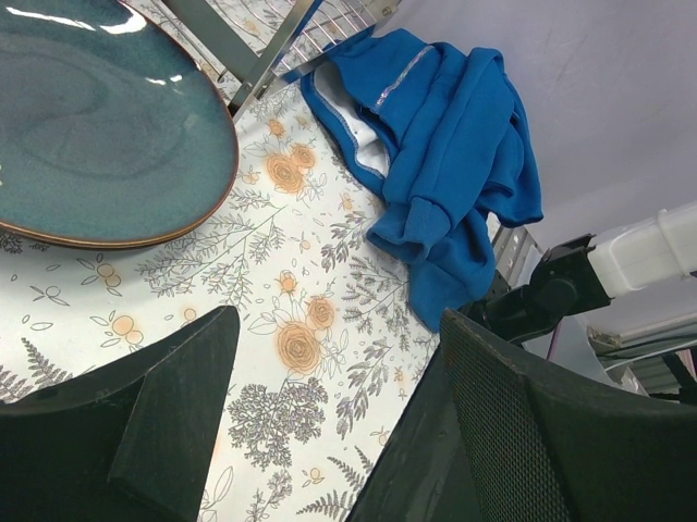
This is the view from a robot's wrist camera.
1. Which way must the camera pan, left or right, for the teal plate at column 120, row 140 to arrive at the middle of the frame?
left
2. If this photo were printed mirror-reversed across a two-page spread, which page would the teal plate at column 120, row 140 be on, left or right?
right
